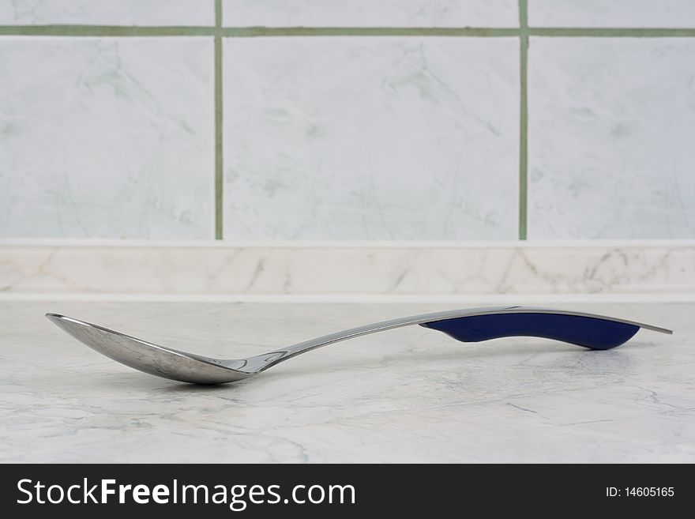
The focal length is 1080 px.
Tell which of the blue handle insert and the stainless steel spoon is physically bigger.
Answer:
That would be the stainless steel spoon.
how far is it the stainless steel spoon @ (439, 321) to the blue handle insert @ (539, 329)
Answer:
Estimated: 2.3 inches.
